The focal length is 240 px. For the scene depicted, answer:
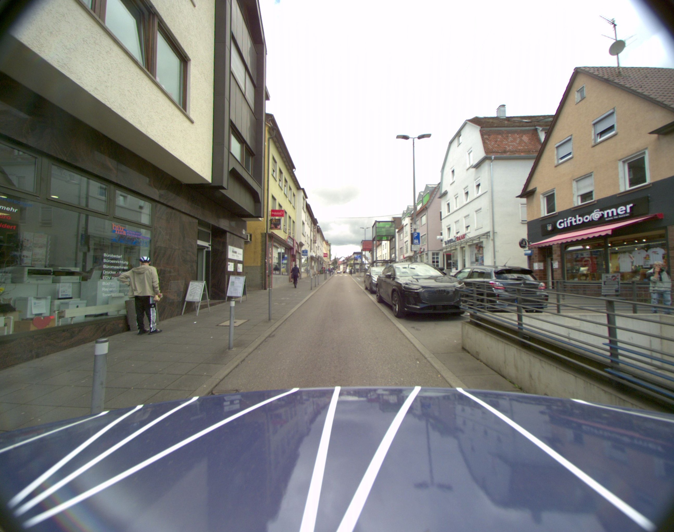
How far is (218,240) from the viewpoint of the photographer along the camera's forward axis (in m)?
9.70

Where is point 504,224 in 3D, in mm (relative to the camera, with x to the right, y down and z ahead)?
(13639, -3591, 19372)

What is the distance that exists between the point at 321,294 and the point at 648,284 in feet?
42.3

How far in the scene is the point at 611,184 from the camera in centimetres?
1074

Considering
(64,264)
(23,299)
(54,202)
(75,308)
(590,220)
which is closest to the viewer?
(23,299)

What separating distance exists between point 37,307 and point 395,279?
7.94m

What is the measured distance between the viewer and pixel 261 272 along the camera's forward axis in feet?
47.2

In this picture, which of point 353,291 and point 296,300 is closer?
point 296,300

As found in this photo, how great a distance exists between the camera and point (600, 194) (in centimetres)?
1120

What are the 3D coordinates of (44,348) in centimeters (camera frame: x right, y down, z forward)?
(-469, 128, 378)

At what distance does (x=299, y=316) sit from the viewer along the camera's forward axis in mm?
8297

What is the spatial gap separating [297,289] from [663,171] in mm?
17839

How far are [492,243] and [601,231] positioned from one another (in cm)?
871

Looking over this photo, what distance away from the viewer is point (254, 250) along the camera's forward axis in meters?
14.5

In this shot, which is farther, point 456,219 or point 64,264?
point 456,219

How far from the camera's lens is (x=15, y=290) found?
435cm

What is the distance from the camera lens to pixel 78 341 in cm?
429

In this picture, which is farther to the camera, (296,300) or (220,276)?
(296,300)

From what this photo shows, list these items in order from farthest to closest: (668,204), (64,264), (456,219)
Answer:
(456,219) → (668,204) → (64,264)

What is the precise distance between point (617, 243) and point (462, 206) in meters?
13.0

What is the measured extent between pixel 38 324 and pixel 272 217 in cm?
1176

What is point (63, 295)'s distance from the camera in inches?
191

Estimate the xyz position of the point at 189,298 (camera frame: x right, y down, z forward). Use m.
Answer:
(-4.45, 0.88, 7.10)
